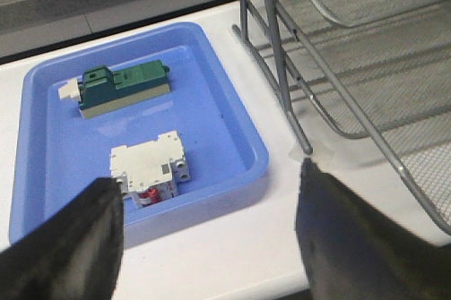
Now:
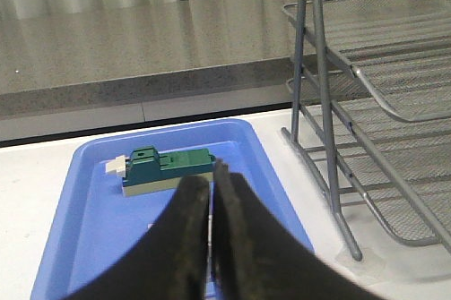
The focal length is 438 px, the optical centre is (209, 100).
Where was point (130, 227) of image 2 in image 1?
[94, 150]
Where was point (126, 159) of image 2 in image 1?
[79, 82]
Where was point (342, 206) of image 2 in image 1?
[293, 102]
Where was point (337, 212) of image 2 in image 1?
[288, 110]
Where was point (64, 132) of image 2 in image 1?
[8, 54]
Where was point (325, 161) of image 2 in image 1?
[273, 58]
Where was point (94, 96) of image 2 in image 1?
[31, 13]
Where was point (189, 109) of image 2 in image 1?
[136, 14]
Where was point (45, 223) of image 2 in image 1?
[9, 155]
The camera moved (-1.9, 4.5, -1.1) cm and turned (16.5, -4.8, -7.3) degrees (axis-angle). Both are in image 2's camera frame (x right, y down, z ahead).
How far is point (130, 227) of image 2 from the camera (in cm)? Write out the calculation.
Same point in image 1: (94, 150)
Lens distortion: small
Without the rotation = (94, 150) rotated by (-16.5, 4.8, 7.3) degrees = (112, 269)
Parallax in y = 269 - 227 = 42 px
Pixels from centre = 269 - 100 = 169 px
Depth = (focal length * move down - pixels from centre * move ahead) / parallax = (438 * 4.5 - 169 * (-1.1)) / 42 = (1971 - (-185.9)) / 42 = 2156.9 / 42 = 51.4 cm
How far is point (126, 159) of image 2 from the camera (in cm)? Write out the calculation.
Same point in image 1: (79, 82)
Lens distortion: small
Without the rotation = (79, 82) rotated by (-16.5, 4.8, 7.3) degrees = (111, 195)
Parallax in y = 195 - 159 = 36 px
Pixels from centre = 195 - 100 = 95 px
Depth = (focal length * move down - pixels from centre * move ahead) / parallax = (438 * 4.5 - 95 * (-1.1)) / 36 = (1971 - (-104.5)) / 36 = 2075.5 / 36 = 57.7 cm
